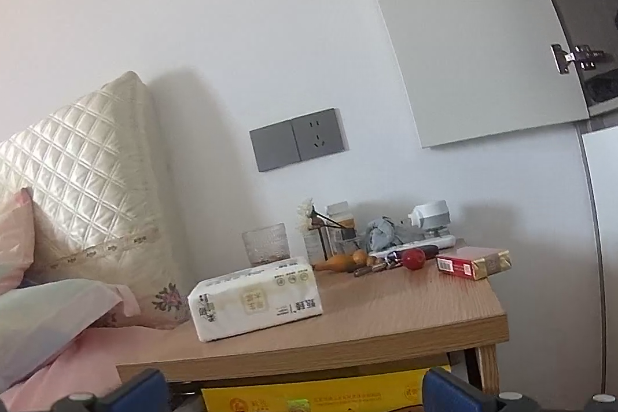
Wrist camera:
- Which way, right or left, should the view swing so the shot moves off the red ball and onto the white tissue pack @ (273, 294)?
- left
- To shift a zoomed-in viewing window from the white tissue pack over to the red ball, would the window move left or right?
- right
